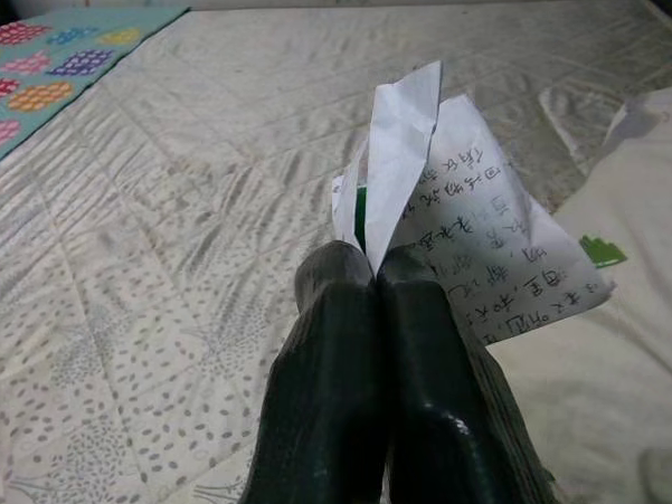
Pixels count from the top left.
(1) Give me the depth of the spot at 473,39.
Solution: 1012 mm.
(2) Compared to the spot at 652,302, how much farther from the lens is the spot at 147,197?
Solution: 366 mm.
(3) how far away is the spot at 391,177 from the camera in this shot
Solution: 92 mm.
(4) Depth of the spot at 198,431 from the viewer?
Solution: 399 mm.
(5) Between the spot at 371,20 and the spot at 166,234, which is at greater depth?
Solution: The spot at 371,20.
